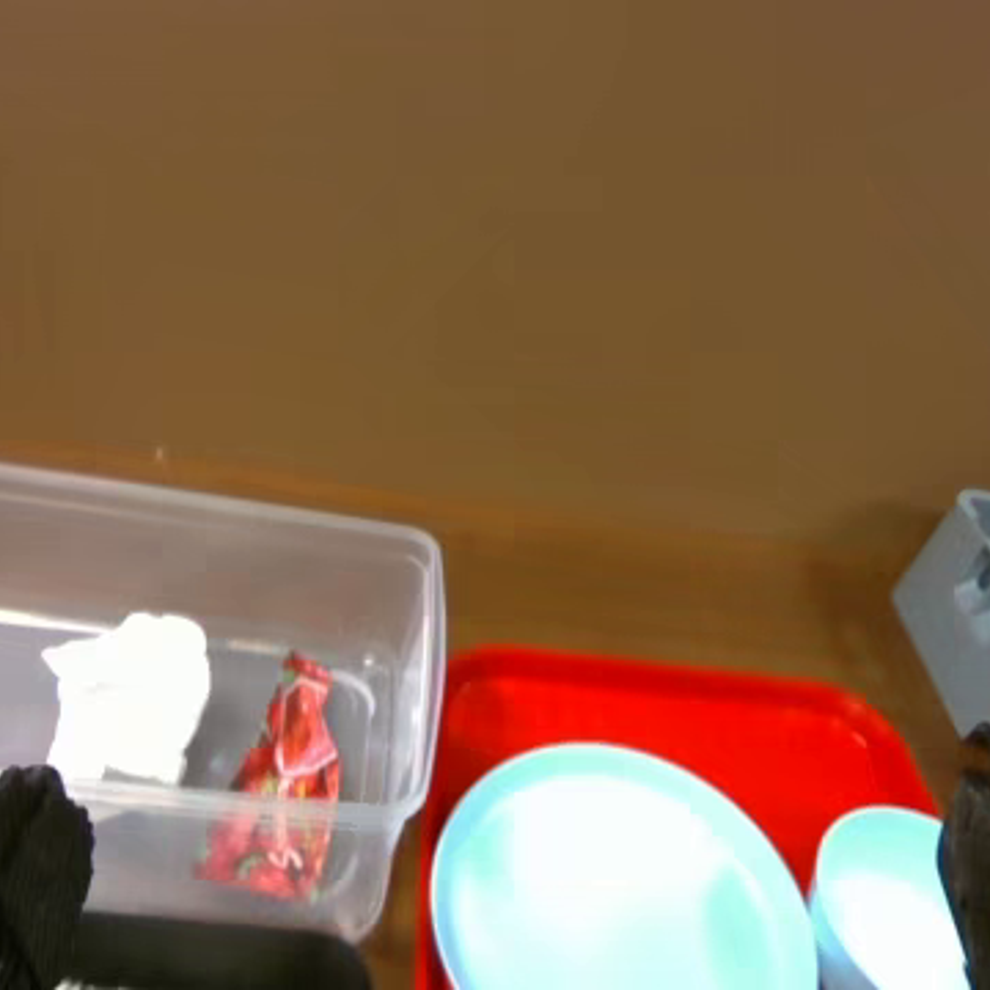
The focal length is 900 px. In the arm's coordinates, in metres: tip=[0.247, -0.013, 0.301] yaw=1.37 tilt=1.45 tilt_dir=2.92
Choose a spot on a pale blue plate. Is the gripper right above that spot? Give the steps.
Pale blue plate: at (609, 884)
Where the gripper would land: below the picture
Error right in the picture ≈ 0.112 m
Error up in the picture ≈ 0.206 m
Picture right, in the arm's axes = (cos(yaw), sin(yaw)) = (cos(1.37), sin(1.37)) = (0.199, 0.980)
Picture up, in the arm's axes = (-sin(yaw), cos(yaw)) = (-0.980, 0.199)
Move = error right × picture right + error up × picture up = 0.112 × (0.199, 0.980) + 0.206 × (-0.980, 0.199) = (-0.180, 0.151) m
Goal = tip + move = (0.247, -0.013) + (-0.180, 0.151) = (0.067, 0.138) m
Distance to move = √((-0.180)² + 0.151²) = 0.235 m
Lined up (within 0.02 m)? 0.235 ≥ 0.02, so no
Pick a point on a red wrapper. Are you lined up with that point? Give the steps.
Red wrapper: at (268, 851)
Where the gripper would land: below the picture
Error right in the picture ≈ -0.049 m
Error up in the picture ≈ 0.155 m
Picture right, in the arm's axes = (cos(yaw), sin(yaw)) = (cos(1.37), sin(1.37)) = (0.199, 0.980)
Picture up, in the arm's axes = (-sin(yaw), cos(yaw)) = (-0.980, 0.199)
Move = error right × picture right + error up × picture up = -0.049 × (0.199, 0.980) + 0.155 × (-0.980, 0.199) = (-0.162, -0.017) m
Goal = tip + move = (0.247, -0.013) + (-0.162, -0.017) = (0.085, -0.030) m
Distance to move = √((-0.162)² + (-0.017)²) = 0.163 m
Lined up (within 0.02 m)? 0.163 ≥ 0.02, so no
